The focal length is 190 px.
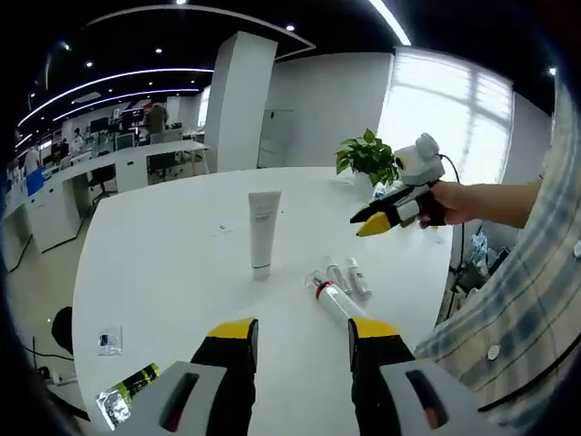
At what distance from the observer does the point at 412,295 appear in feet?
1.261

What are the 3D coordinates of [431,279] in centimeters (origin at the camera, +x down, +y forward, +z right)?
(17.7, 44.4, 41.8)

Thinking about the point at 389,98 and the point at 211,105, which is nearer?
the point at 389,98

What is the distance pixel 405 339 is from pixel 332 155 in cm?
270.3

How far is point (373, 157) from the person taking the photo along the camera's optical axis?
905 millimetres

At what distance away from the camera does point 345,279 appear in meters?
0.398

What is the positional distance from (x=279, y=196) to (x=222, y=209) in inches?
14.96

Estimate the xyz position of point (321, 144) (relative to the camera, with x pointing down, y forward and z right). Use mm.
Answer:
(-1118, 2772, 454)

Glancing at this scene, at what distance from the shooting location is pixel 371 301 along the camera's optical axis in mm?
365

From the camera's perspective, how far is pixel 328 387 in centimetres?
19.7

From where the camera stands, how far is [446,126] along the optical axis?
149.1cm

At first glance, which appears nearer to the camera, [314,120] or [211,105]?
[211,105]

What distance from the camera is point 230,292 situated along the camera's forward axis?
1.133 ft

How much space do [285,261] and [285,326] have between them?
0.179 m

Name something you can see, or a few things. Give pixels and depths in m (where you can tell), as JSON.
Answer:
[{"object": "green-and-black sachet", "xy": [128, 391]}, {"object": "small flat packet", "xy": [110, 340]}, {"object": "red band", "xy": [323, 290]}, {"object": "potted plant", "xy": [367, 156], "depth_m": 0.937}, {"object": "plaid sleeve", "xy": [530, 292]}, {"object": "white tube", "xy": [264, 230], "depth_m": 0.344}]

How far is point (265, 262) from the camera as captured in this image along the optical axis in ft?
1.233

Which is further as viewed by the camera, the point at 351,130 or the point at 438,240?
the point at 351,130

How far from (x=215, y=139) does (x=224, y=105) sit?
19.95 inches
